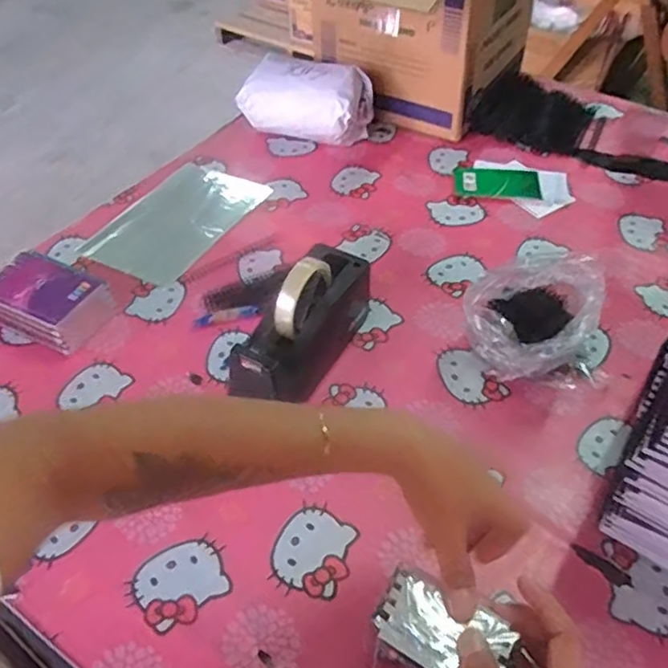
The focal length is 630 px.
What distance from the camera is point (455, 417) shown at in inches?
27.40

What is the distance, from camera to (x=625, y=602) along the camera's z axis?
1.830 ft

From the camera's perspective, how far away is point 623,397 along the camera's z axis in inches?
27.77

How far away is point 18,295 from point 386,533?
512 millimetres

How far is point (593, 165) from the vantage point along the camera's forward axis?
103.7 centimetres

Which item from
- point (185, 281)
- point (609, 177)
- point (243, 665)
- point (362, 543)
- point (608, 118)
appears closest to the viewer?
point (243, 665)

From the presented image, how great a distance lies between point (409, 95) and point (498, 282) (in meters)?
0.52

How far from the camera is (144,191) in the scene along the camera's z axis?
3.265 ft

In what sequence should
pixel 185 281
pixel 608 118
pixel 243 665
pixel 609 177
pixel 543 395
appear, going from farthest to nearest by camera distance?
pixel 608 118 > pixel 609 177 > pixel 185 281 > pixel 543 395 > pixel 243 665

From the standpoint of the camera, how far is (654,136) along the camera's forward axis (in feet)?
3.67

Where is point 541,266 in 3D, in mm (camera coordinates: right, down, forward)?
(233, -76, 702)

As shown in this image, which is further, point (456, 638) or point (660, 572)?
point (660, 572)

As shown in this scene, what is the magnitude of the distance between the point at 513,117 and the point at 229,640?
93.0cm

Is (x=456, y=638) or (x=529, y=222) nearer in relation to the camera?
(x=456, y=638)

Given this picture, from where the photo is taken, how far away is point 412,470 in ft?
1.39

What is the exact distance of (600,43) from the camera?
2281mm

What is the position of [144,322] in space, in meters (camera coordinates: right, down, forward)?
(-0.247, -0.015, 0.814)

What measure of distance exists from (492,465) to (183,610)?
336mm

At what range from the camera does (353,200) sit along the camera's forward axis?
0.99 metres

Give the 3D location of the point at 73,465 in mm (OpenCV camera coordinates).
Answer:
(-142, 71, 341)

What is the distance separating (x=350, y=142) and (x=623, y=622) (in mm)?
813

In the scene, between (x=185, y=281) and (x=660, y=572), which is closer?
(x=660, y=572)

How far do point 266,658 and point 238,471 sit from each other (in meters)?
0.24
